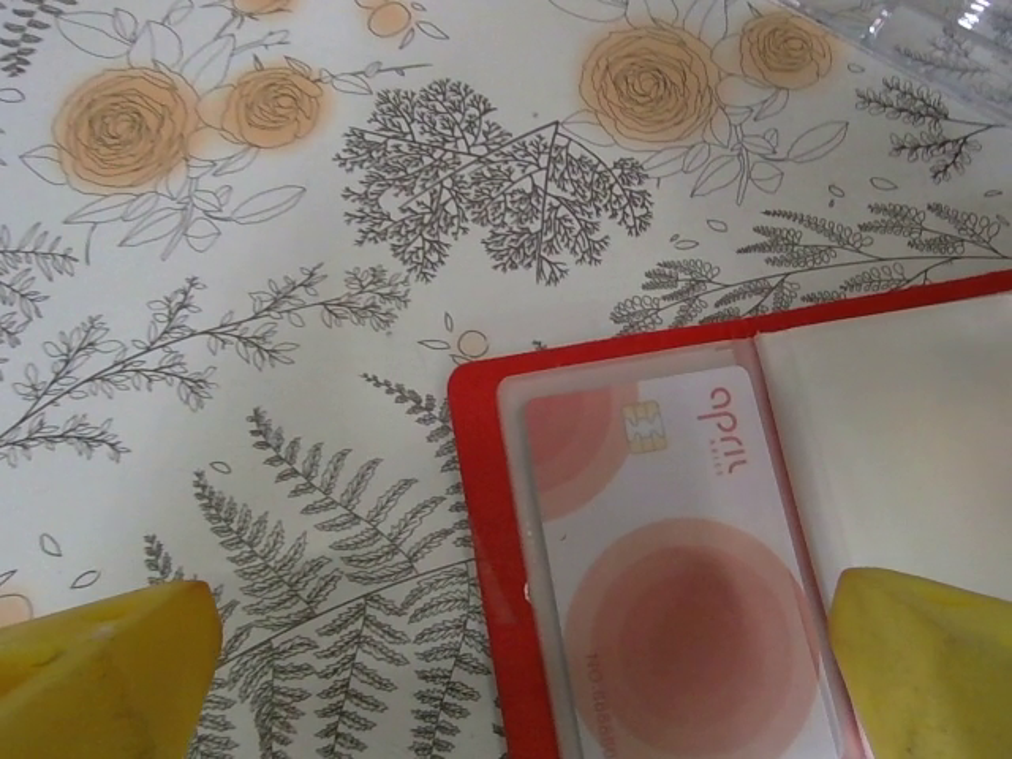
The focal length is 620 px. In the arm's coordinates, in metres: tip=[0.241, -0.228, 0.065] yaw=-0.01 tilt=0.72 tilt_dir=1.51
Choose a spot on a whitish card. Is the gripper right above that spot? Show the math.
Whitish card: pixel (680, 538)
Spot straight below the gripper: (515, 589)
Offset right in the picture ≈ 0.037 m
Offset up in the picture ≈ 0.010 m
Picture right, in the arm's axes = (cos(yaw), sin(yaw)) = (cos(-0.01), sin(-0.01)) = (1.000, -0.010)
Picture up, in the arm's axes = (-sin(yaw), cos(yaw)) = (0.010, 1.000)
Move = offset right · picture right + offset up · picture up = 0.037 · (1.000, -0.010) + 0.010 · (0.010, 1.000) = (0.037, 0.010) m
New position = tip + move = (0.241, -0.228) + (0.037, 0.010) = (0.278, -0.218) m
Distance to move = √(0.037² + 0.010²) = 0.038 m
Lined up (within 0.02 m)? 0.038 ≥ 0.02, so no
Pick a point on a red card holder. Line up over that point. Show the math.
Red card holder: pixel (475, 522)
Spot straight below the gripper: (515, 589)
Offset right in the picture ≈ -0.008 m
Offset up in the picture ≈ 0.015 m
Picture right, in the arm's axes = (cos(yaw), sin(yaw)) = (cos(-0.01), sin(-0.01)) = (1.000, -0.010)
Picture up, in the arm's axes = (-sin(yaw), cos(yaw)) = (0.010, 1.000)
Move = offset right · picture right + offset up · picture up = -0.008 · (1.000, -0.010) + 0.015 · (0.010, 1.000) = (-0.008, 0.015) m
New position = tip + move = (0.241, -0.228) + (-0.008, 0.015) = (0.233, -0.213) m
Distance to move = √((-0.008)² + 0.015²) = 0.017 m
Lined up to begin with (within 0.02 m)? 0.017 < 0.02, so yes
